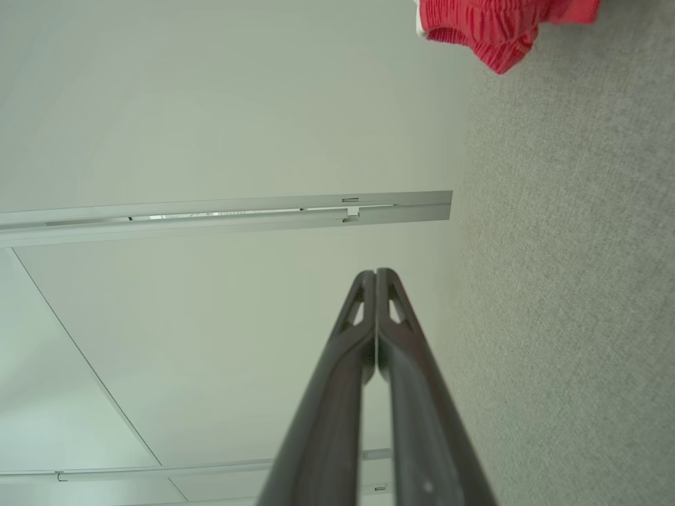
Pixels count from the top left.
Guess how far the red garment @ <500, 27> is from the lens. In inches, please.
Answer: about 5.3 inches
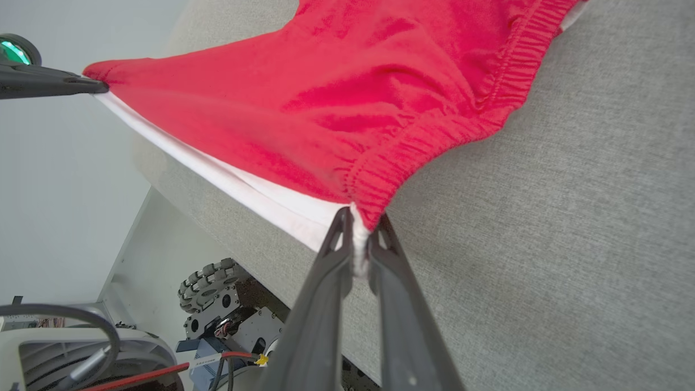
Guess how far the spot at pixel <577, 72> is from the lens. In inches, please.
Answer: about 5.7 inches
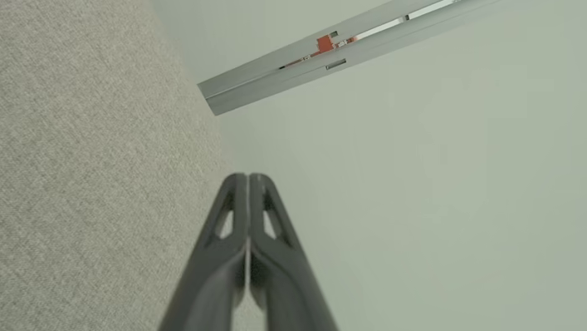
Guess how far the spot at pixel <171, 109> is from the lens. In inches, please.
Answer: about 12.6 inches
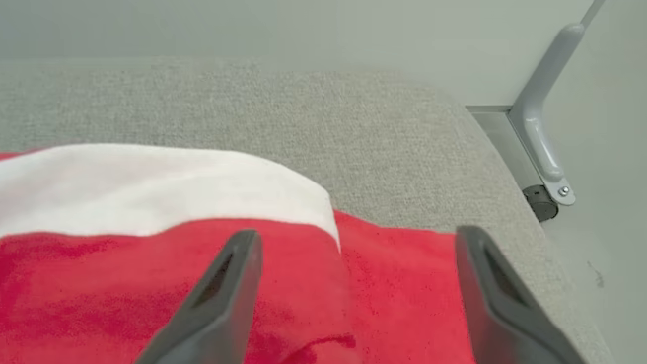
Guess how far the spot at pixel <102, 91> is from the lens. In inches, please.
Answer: about 10.7 inches
